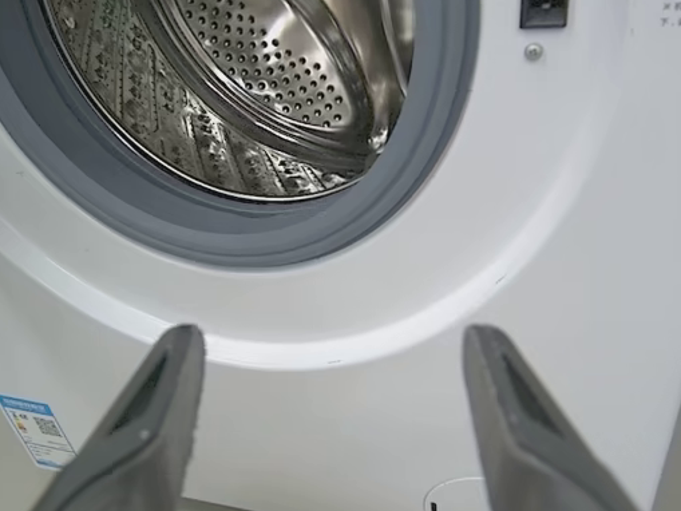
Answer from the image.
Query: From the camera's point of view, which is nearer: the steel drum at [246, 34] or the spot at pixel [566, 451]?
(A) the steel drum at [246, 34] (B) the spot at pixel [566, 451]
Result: (B) the spot at pixel [566, 451]
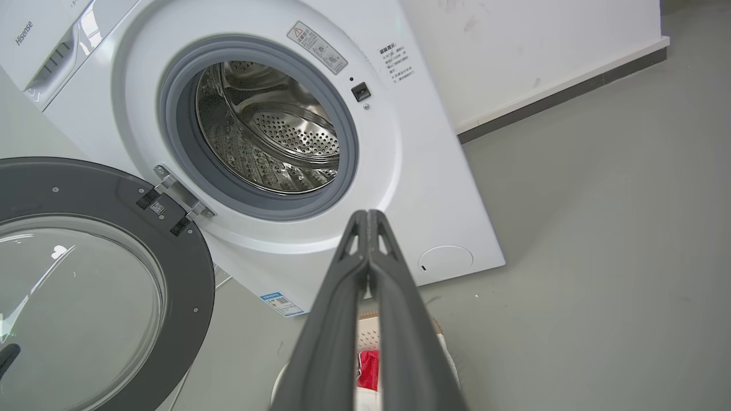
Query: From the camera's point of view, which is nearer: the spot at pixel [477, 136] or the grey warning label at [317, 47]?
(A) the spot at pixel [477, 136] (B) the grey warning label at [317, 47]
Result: (B) the grey warning label at [317, 47]
